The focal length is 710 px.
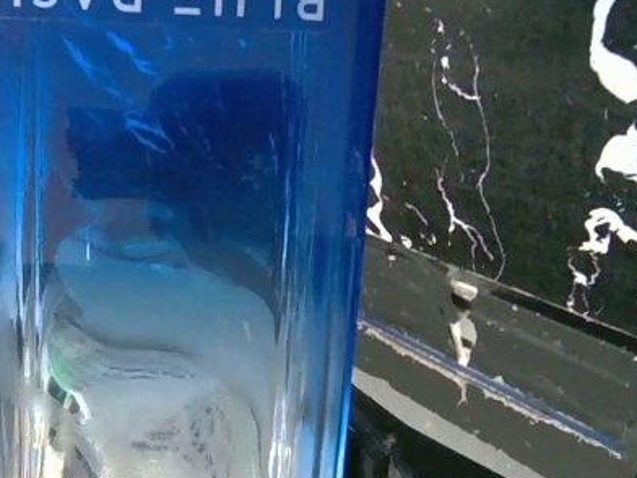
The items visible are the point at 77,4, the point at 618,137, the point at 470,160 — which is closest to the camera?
the point at 77,4

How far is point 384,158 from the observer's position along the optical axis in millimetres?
333

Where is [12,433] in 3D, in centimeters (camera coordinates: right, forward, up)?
(-4.1, 8.8, -2.6)

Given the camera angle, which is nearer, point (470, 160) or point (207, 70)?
point (207, 70)

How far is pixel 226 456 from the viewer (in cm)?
9.4

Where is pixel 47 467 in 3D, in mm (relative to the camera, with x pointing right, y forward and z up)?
(-37, 90, -31)

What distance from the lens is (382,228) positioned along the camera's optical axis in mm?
365

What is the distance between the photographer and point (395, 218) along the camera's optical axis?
1.158ft

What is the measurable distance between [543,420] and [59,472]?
0.311m

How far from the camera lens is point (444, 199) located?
0.320m

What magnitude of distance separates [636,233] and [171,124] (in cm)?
21.3

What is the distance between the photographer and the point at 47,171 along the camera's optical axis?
0.085 metres

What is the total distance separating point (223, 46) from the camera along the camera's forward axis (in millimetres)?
86

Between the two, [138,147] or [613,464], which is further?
[613,464]

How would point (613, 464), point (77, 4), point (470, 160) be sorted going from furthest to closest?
point (613, 464) → point (470, 160) → point (77, 4)

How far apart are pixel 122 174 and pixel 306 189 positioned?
2.3 cm

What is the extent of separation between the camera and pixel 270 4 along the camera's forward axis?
0.285 ft

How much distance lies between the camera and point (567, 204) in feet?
0.897

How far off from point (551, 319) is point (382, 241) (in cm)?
9.4

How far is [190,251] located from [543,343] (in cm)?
27.4

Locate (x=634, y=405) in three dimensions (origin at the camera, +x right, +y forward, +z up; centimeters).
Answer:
(12.9, 31.5, -7.0)

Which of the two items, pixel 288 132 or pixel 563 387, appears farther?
pixel 563 387

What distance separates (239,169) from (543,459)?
13.41 inches
